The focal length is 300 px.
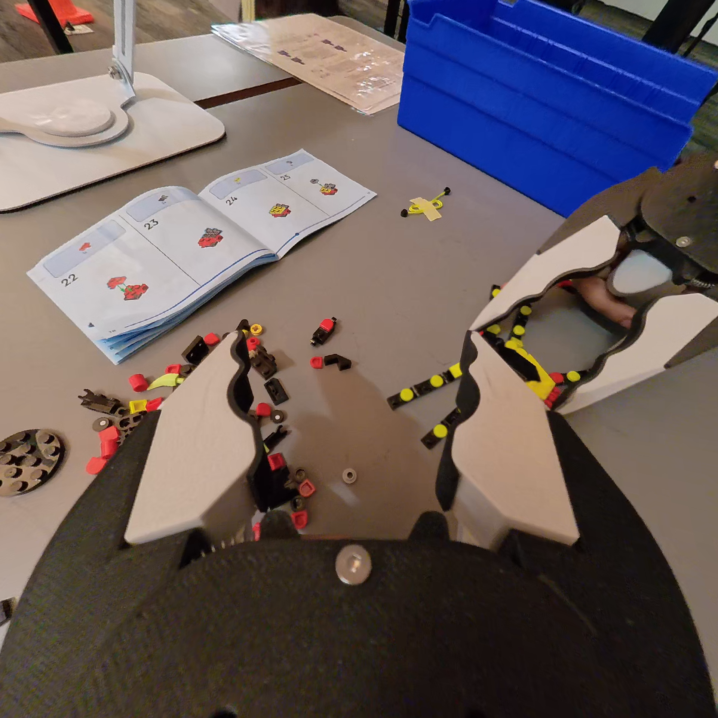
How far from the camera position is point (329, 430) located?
0.598ft

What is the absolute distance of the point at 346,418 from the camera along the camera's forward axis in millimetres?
187

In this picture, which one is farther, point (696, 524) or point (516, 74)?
point (516, 74)

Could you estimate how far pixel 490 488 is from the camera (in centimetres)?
6.6

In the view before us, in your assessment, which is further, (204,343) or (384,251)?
(384,251)

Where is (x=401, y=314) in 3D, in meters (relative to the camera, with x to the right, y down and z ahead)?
(0.033, -0.034, 0.234)

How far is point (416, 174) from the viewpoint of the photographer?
33.5 centimetres

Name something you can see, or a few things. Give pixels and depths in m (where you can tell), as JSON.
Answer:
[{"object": "open instruction booklet", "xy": [194, 248], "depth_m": 0.216}, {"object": "model", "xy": [532, 369], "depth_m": 0.197}, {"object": "blue bin", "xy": [544, 97], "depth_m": 0.274}, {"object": "round black plate", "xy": [27, 462], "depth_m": 0.148}, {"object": "taped yellow string", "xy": [425, 203]}]

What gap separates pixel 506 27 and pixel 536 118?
0.24m

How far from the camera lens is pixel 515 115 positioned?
297mm

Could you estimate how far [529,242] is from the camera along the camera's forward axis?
30.2cm

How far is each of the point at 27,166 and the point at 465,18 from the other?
492 mm

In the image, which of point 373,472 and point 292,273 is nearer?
point 373,472

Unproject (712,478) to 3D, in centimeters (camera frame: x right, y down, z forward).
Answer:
(23.7, 8.0, 20.2)

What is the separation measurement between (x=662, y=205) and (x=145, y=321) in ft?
1.00

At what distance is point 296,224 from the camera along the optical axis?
257 millimetres

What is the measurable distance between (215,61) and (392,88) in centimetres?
23.9

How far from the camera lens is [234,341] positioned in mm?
118
